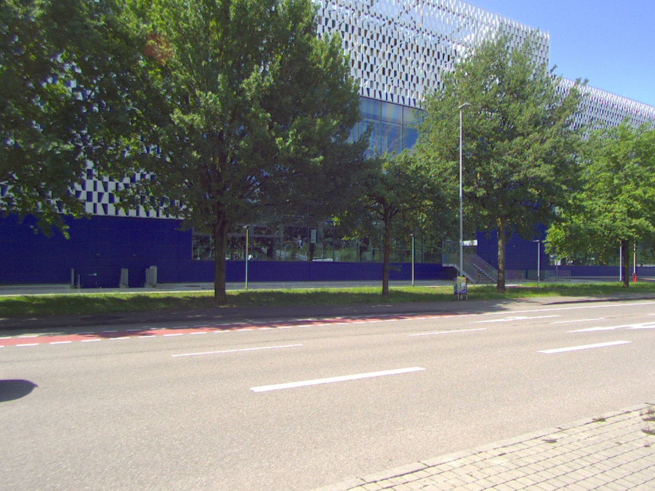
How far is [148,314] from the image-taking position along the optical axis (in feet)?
54.8

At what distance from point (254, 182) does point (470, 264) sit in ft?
90.0

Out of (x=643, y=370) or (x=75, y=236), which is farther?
(x=75, y=236)

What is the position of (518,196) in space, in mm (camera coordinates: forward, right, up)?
(32772, 13386, 3279)

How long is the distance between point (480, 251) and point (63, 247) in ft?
134

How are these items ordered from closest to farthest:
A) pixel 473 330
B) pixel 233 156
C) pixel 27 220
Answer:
pixel 473 330 < pixel 233 156 < pixel 27 220

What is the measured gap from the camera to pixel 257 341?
33.4 ft

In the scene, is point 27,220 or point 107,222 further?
point 107,222

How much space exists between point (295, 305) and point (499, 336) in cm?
1066

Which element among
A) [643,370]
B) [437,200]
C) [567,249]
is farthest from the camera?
[567,249]

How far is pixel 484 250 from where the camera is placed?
2048 inches

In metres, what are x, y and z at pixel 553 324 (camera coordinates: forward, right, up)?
(13.36, 6.49, -2.19)

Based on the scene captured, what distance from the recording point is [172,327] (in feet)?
43.0

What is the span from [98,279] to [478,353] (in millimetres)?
30028

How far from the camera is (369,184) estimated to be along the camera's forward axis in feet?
77.4

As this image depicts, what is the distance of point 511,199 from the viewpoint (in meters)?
30.9

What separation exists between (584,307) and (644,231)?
77.3 ft

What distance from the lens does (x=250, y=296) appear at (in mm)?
24574

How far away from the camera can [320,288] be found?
95.3 feet

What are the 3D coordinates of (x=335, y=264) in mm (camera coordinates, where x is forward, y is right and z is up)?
(41937, 750, -1649)

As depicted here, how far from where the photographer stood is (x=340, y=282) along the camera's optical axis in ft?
115

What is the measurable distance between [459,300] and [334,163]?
9194 mm
